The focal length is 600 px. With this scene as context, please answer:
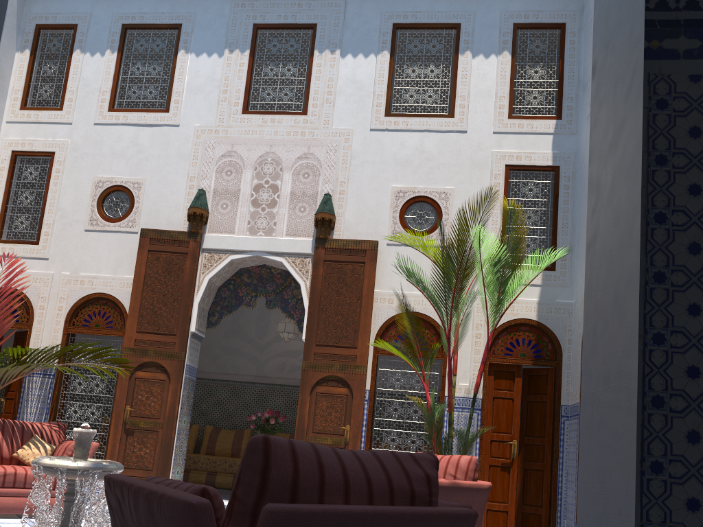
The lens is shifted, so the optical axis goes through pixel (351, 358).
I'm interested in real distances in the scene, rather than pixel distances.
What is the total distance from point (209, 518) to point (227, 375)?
6.79 meters

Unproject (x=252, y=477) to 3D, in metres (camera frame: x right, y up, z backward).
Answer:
(-0.20, -0.24, -1.23)

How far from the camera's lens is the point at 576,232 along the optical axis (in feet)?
17.2

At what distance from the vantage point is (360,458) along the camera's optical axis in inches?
54.9

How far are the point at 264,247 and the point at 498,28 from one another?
3011 mm

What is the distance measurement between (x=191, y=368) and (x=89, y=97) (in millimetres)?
2987

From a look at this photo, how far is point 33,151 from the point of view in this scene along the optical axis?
6.03 m

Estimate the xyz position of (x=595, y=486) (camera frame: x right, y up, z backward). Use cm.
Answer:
(19, -10, -48)

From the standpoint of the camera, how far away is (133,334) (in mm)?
5460

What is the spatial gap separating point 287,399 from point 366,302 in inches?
108

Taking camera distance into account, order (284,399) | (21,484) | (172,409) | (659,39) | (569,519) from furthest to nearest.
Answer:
(284,399) > (172,409) > (569,519) > (21,484) > (659,39)

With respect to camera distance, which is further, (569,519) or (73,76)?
(73,76)

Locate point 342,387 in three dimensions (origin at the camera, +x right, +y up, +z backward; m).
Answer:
(-0.07, -0.25, -5.21)

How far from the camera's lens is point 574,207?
5280 mm

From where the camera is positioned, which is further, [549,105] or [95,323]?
[549,105]

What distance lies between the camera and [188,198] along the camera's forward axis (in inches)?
226

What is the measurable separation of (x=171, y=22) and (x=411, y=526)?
6.36 meters

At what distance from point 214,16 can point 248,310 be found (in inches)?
133

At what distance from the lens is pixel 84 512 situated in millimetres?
2978

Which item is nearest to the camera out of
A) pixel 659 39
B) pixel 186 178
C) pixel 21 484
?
pixel 659 39

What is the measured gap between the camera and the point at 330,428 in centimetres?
516

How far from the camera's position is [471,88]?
557cm
